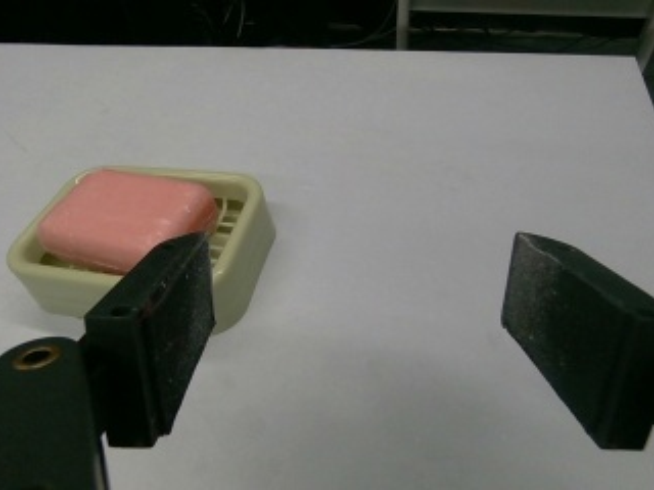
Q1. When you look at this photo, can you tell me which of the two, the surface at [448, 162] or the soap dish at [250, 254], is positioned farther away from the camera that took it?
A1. surface at [448, 162]

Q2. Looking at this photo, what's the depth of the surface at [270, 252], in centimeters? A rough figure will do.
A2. 25

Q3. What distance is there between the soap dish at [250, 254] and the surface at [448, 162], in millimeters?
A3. 144

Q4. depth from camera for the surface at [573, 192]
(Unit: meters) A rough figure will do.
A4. 0.26

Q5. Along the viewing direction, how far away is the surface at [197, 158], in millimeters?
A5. 315

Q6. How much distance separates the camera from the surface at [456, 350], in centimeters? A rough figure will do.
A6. 20

